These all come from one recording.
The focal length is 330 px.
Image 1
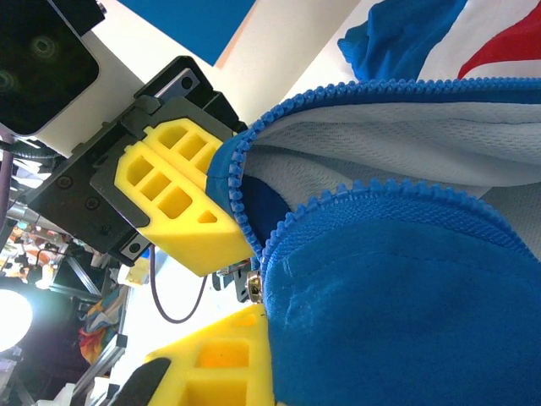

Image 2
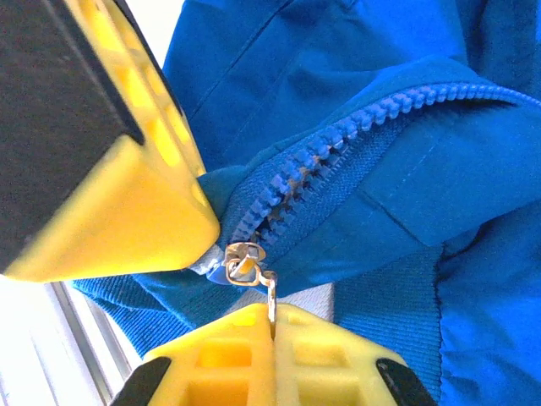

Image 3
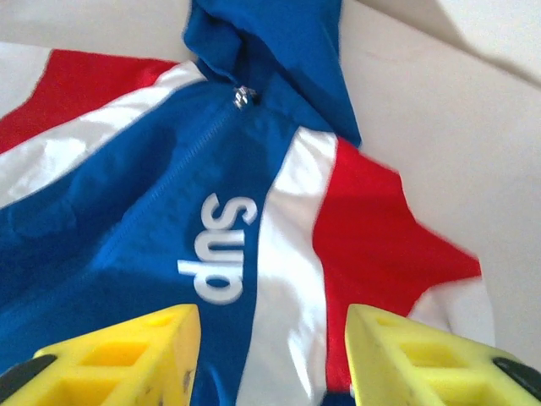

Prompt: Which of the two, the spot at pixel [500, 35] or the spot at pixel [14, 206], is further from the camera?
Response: The spot at pixel [500, 35]

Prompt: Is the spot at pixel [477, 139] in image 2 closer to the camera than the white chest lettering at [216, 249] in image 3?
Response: Yes

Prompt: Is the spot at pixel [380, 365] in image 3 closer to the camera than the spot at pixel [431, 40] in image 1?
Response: Yes

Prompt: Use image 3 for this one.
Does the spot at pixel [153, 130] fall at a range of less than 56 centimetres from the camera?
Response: Yes

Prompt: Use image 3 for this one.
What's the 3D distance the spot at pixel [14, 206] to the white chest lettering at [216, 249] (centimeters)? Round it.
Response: Roughly 16 centimetres

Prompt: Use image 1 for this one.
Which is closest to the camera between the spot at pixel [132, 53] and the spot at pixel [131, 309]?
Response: The spot at pixel [132, 53]

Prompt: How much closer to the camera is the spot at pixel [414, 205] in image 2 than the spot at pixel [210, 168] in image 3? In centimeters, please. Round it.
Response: 18 centimetres

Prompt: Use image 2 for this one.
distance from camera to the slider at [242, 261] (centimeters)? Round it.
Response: Roughly 9 centimetres

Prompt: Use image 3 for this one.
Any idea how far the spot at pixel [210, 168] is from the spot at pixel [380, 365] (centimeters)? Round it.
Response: Roughly 23 centimetres

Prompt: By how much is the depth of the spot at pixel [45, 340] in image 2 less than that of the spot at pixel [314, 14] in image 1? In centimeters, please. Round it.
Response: 43 centimetres

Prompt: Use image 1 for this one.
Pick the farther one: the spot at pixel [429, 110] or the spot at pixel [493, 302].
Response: The spot at pixel [429, 110]

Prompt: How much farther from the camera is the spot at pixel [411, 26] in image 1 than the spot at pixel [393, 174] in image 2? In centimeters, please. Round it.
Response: 29 centimetres

